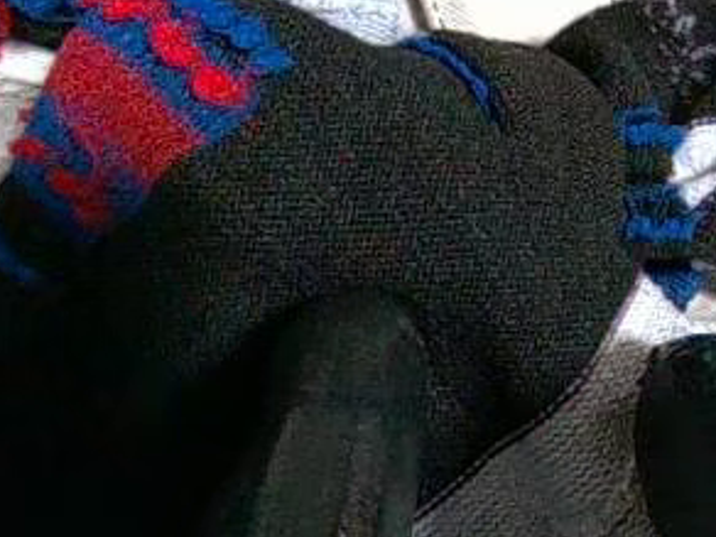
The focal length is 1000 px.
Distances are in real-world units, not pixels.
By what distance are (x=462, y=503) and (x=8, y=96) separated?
87mm

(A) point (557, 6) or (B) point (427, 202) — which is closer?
(B) point (427, 202)

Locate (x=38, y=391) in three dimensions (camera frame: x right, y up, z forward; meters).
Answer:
(-0.033, -0.012, 0.105)

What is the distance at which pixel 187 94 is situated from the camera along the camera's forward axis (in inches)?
4.13

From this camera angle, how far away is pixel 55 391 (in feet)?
0.342

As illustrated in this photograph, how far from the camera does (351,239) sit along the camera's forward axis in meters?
0.103

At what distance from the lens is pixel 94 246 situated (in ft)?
0.347

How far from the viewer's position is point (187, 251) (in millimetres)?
102

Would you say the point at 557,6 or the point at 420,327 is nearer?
the point at 420,327

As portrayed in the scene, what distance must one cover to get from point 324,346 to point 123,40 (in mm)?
41

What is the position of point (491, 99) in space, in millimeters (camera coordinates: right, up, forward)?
(15, 19, 112)

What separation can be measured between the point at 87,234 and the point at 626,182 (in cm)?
6.2

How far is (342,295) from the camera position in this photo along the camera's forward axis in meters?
0.102

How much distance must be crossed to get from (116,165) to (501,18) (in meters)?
0.066

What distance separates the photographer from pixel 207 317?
101mm

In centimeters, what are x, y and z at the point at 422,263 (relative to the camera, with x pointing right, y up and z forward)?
(0.7, 0.1, 10.3)

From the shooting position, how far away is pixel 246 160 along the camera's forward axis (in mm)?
102

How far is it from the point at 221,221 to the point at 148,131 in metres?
0.013

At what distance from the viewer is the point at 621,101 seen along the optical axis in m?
0.118
